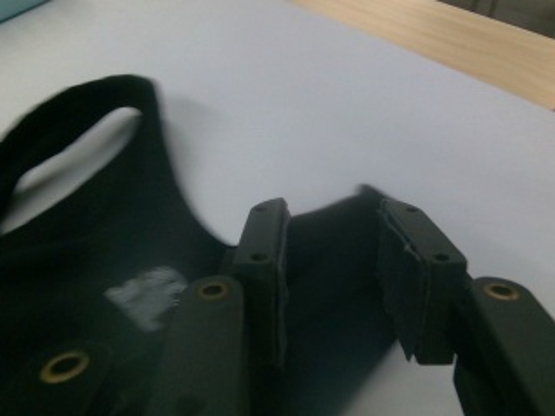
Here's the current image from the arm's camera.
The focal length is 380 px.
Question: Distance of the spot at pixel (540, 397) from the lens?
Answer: 4.5 cm

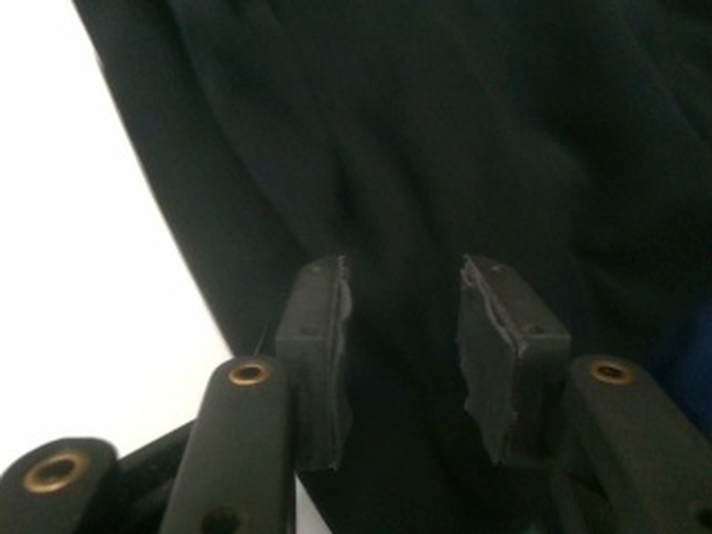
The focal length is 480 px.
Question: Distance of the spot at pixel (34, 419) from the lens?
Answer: 13.3 cm

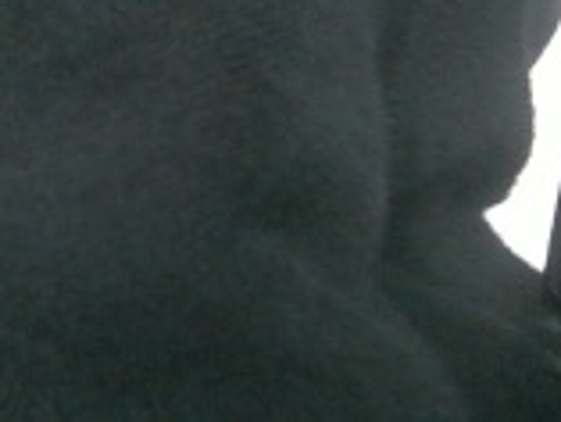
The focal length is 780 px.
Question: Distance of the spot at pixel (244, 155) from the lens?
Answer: 6.0 cm

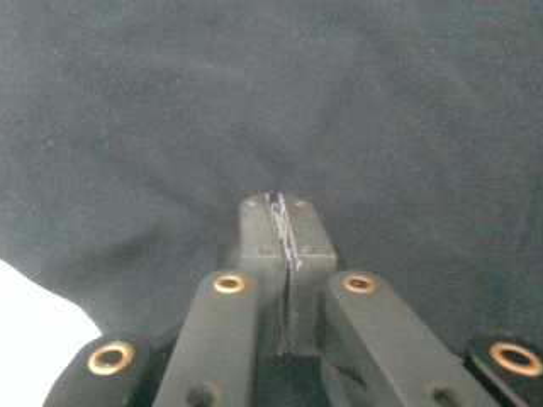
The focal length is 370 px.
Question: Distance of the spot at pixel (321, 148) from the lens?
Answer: 14.5 cm

